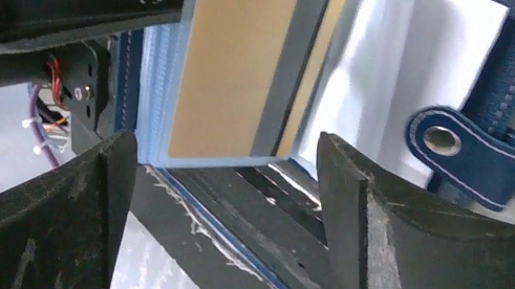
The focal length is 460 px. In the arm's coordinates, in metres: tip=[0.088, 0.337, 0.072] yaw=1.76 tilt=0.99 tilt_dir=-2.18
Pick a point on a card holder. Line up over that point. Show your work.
Card holder: at (484, 173)
Going straight down, the gripper lands at: (324, 113)
Offset right in the image ~ 0.063 m
Offset up in the image ~ -0.006 m
Image right, in the arm's axes = (cos(yaw), sin(yaw)) = (cos(1.76), sin(1.76)) = (-0.188, 0.982)
Image up, in the arm's axes = (-sin(yaw), cos(yaw)) = (-0.982, -0.188)
Move = offset right * image right + offset up * image up = 0.063 * (-0.188, 0.982) + (-0.006) * (-0.982, -0.188) = (-0.006, 0.063) m
New position = tip + move = (0.088, 0.337) + (-0.006, 0.063) = (0.082, 0.400) m
Length of the move = sqrt((-0.006)**2 + 0.063**2) = 0.063 m
Lined up to begin with (within 0.02 m)? 0.063 >= 0.02, so no
